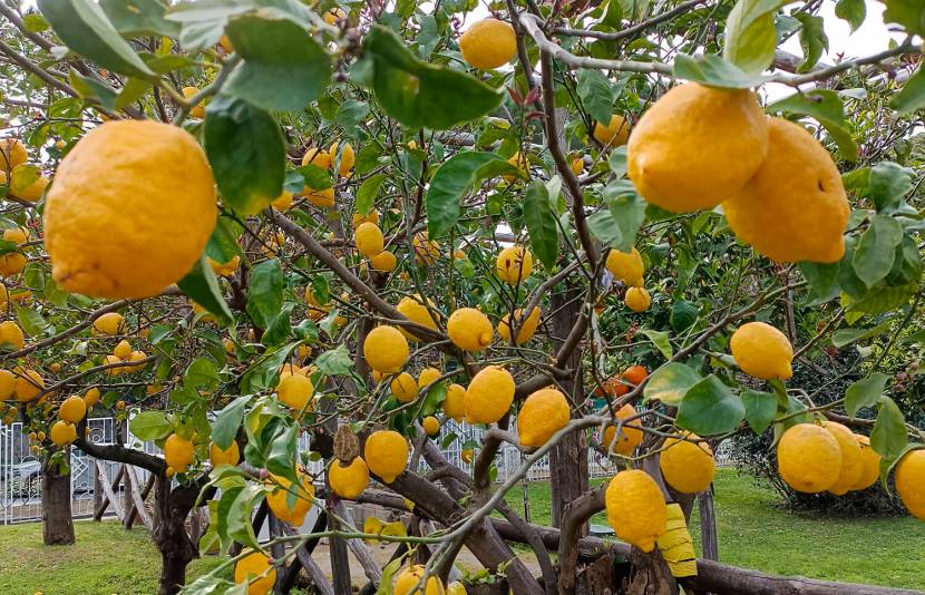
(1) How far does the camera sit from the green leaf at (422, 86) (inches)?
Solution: 22 inches.
